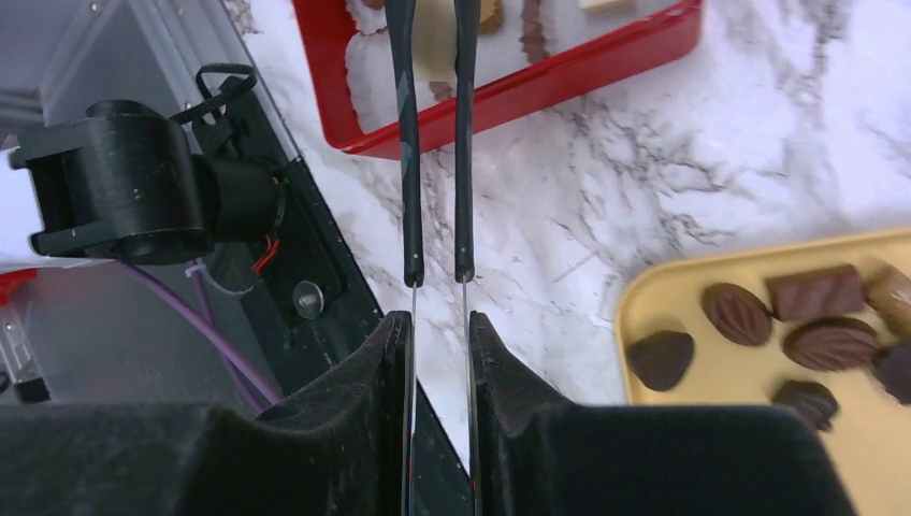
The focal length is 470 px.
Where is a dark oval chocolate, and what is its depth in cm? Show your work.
Location: (735, 311)
Opposite edges: (720, 332), (755, 296)
Span in pixels = √((755 - 720)² + (332 - 296)²) = 50 px
True span ≈ 2.4 cm
Depth = focal length · true span / span in pixels = 470 · 2.4 / 50 = 22.6 cm
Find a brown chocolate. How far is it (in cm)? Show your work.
Location: (811, 295)
Opposite edges: (812, 271), (820, 317)
Span in pixels = √((820 - 812)² + (317 - 271)²) = 47 px
True span ≈ 2.1 cm
Depth = focal length · true span / span in pixels = 470 · 2.1 / 47 = 21.0 cm
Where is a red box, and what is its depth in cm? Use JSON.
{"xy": [659, 38], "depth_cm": 20.2}
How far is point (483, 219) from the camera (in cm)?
29.6
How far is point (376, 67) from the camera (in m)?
0.307
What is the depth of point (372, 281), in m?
0.339
